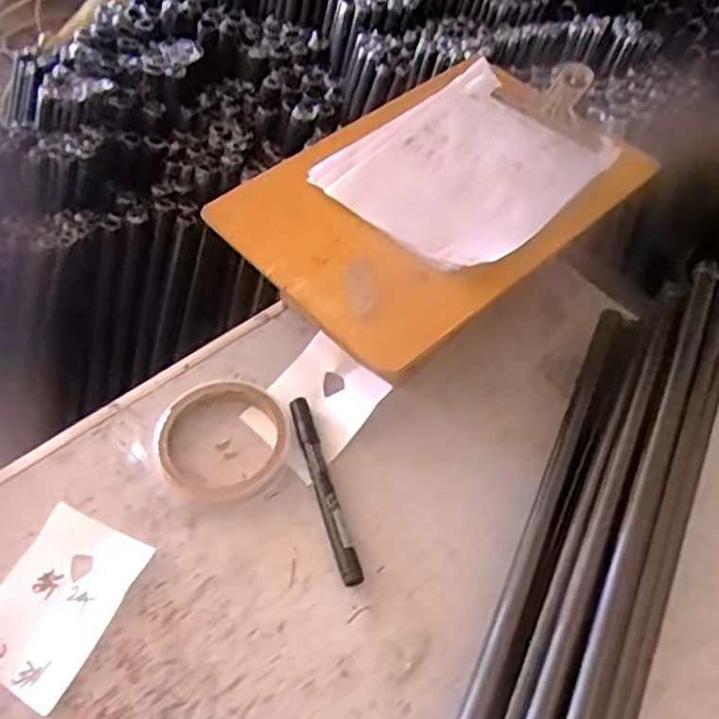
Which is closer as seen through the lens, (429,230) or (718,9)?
(429,230)

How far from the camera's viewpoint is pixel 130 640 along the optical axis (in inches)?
17.00

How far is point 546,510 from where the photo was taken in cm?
43.2

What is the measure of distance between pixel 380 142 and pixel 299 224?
100 mm

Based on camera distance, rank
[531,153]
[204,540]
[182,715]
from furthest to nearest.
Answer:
[531,153] → [204,540] → [182,715]

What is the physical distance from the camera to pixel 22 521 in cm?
47.5

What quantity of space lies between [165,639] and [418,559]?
6.54 inches

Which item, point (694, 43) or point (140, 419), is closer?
point (140, 419)

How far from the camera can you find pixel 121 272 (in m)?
0.792

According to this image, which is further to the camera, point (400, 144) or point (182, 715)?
point (400, 144)

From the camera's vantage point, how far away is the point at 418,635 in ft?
1.426

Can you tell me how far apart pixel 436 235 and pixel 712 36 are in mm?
494

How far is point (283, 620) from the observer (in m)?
0.443

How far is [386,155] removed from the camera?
0.522m

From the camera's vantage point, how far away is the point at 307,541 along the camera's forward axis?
18.56 inches

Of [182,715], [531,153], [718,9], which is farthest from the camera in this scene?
[718,9]

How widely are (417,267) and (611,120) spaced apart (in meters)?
0.338

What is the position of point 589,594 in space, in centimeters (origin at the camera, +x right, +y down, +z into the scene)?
(12.4, 12.6, 38.1)

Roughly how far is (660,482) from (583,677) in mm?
127

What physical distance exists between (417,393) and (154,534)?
0.214 metres

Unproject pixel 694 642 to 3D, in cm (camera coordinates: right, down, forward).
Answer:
(20.6, 17.4, 43.5)

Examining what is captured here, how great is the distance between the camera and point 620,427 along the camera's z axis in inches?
17.57

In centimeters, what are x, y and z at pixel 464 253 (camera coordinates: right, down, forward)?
(6.9, -7.0, 46.4)
